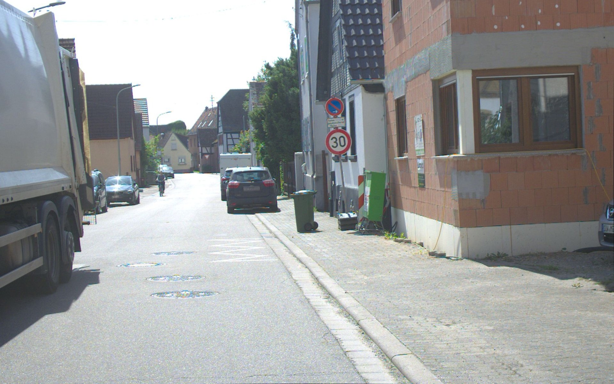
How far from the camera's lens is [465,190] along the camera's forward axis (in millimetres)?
15783

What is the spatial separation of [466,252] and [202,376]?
8.38 m

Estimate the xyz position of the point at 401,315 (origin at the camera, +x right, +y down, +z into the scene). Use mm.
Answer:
(978, 1278, 11057)

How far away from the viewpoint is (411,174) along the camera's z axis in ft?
70.0

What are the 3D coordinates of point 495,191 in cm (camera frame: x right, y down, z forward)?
(273, 4, 1575)

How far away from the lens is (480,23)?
1570cm

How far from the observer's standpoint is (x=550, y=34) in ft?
51.6

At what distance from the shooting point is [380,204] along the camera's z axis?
22.6m

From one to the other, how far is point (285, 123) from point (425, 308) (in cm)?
4082

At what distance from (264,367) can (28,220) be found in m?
6.00

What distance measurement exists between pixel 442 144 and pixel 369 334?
8021 millimetres

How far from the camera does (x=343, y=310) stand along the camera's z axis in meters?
11.9

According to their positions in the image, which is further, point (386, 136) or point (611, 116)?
point (386, 136)

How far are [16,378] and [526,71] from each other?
32.2 ft

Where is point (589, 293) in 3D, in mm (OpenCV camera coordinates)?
(3046, 1125, 11727)

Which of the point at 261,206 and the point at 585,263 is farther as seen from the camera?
the point at 261,206

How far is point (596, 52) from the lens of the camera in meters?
15.8

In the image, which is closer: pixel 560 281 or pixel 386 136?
pixel 560 281

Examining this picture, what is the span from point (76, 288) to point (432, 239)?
715 cm

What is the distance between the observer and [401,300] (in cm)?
1215

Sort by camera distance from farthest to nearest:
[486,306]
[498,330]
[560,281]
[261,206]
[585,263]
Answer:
[261,206]
[585,263]
[560,281]
[486,306]
[498,330]

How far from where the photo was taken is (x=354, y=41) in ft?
89.2

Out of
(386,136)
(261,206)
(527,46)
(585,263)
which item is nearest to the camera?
(585,263)
